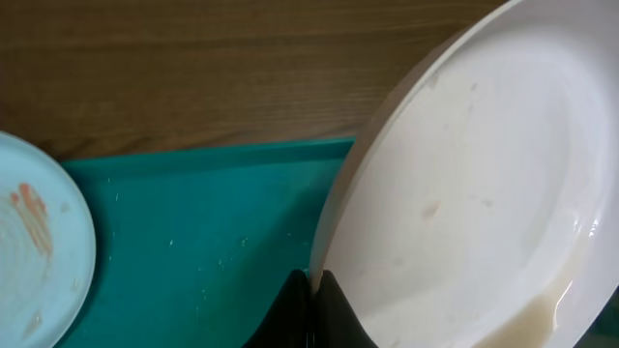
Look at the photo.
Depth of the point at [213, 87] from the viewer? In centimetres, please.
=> 29 centimetres
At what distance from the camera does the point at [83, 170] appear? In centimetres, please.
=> 26 centimetres
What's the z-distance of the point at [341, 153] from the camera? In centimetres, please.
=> 28 centimetres
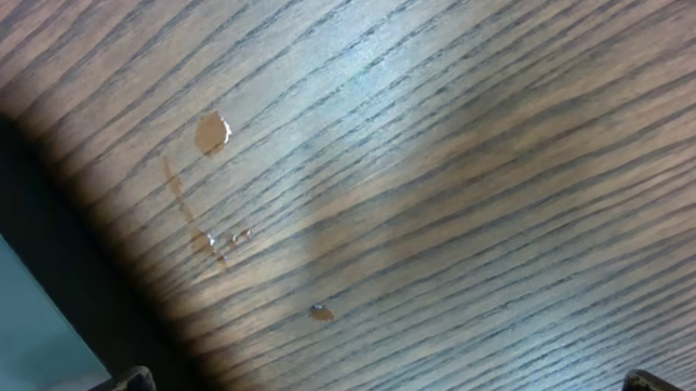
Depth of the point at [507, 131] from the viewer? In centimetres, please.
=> 16 centimetres
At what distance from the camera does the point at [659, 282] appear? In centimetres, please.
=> 16 centimetres
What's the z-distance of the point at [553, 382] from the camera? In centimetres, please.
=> 18 centimetres
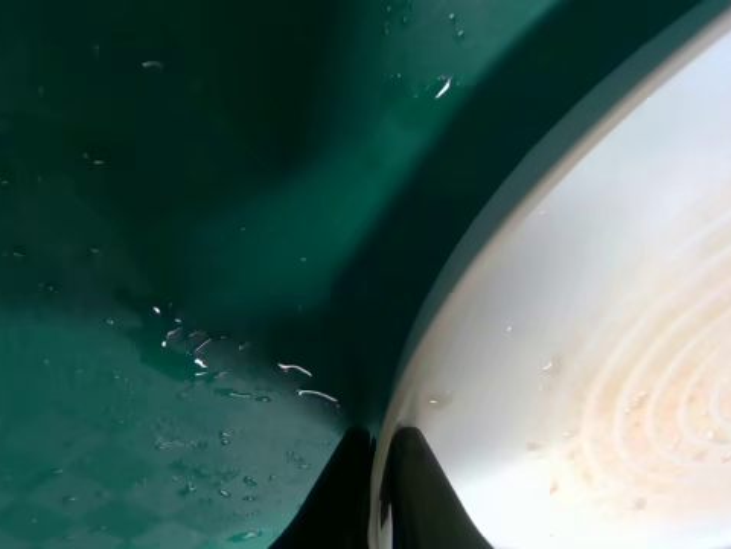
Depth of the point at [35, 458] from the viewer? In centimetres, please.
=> 9 centimetres
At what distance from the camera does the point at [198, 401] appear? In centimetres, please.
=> 9 centimetres
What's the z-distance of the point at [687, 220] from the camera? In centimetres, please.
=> 8 centimetres
